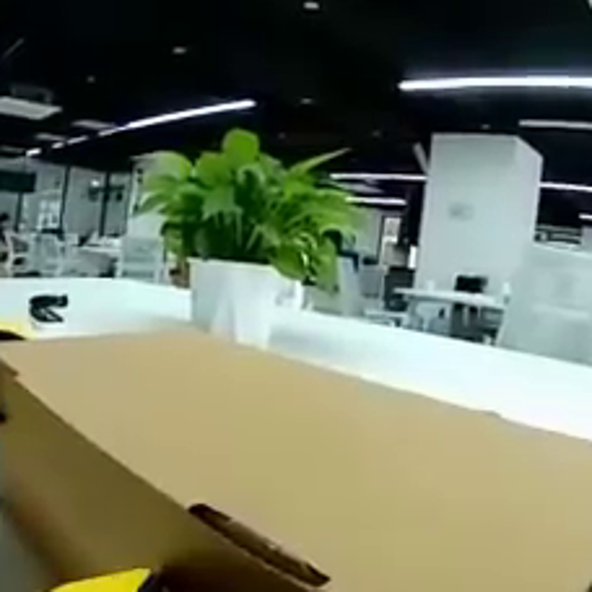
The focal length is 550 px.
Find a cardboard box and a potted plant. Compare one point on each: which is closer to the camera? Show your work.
Cardboard box: pixel (385, 559), depth ≈ 10.4 cm
Potted plant: pixel (253, 222), depth ≈ 79.3 cm
Comparison: 10.4 < 79.3
Closer: cardboard box
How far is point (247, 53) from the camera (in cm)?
398.9
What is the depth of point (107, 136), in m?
5.17
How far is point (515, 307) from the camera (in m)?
1.25
